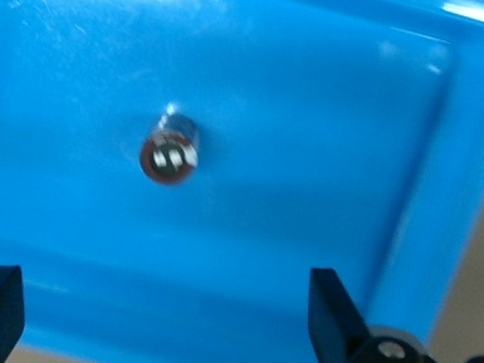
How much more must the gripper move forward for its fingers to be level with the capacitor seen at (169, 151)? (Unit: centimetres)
about 9.6 cm
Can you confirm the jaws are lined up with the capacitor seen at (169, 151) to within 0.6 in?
no
